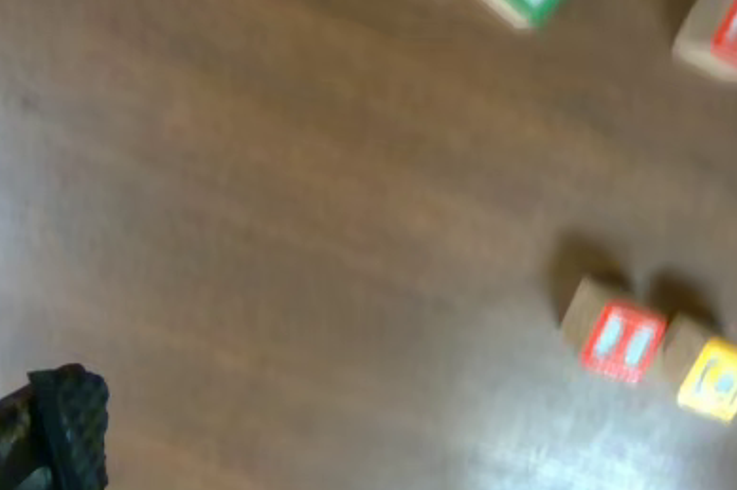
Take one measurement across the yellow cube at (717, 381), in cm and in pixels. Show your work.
True size ≈ 3.4 cm
Edges: (705, 413), (732, 344)
Size in pixels = sqrt((732 - 705)^2 + (413 - 344)^2) = 74 px
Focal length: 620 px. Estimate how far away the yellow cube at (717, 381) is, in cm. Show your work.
Distance = focal length * true size / size in pixels = 620 * 3.4 / 74 = 28.5 cm
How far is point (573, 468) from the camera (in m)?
0.311
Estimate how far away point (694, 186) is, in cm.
28.3
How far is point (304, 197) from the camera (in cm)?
27.4
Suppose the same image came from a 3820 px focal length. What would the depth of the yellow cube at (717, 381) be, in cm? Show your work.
Distance = focal length * true size / size in pixels = 3820 * 3.4 / 74 = 175.5 cm
